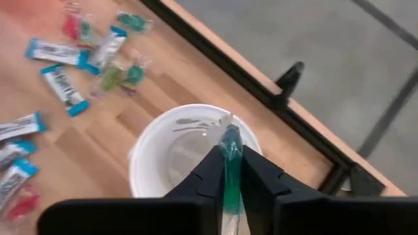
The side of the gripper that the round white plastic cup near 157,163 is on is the left.
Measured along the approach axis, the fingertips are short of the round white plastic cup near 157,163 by 17.5 cm.
